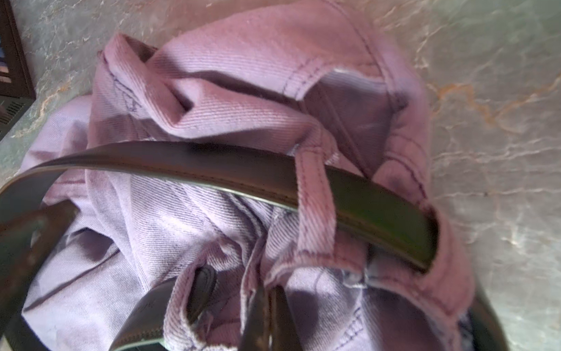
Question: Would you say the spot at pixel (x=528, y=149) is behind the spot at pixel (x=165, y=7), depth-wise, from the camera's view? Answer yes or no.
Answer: No

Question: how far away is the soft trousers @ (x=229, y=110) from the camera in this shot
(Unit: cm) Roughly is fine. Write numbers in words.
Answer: Ten centimetres

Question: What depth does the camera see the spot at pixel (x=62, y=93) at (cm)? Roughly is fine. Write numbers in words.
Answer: Twenty-eight centimetres

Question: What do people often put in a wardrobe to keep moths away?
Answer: Cedar blocks or lavender sachets

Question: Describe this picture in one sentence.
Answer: A crumpled pinkish-purple pair of trousers with a dark belt through its loops lies on a grey marbled surface.

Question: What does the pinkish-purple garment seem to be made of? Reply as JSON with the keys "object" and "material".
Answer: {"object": "pinkish-purple garment", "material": "denim or a similar twill fabric"}

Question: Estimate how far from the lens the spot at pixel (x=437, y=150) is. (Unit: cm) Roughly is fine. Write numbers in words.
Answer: Fourteen centimetres

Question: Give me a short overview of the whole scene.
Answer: A bunched-up pair of light purple trousers takes up most of the view, with a dark, shiny belt running through the belt loops. It rests on a grey, marble-patterned surface with some brownish veins. Part of a dark object shows at the upper left edge.

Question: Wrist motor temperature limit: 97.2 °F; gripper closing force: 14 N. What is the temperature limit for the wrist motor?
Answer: The wrist motor's temperature limit is 97.2 °F.

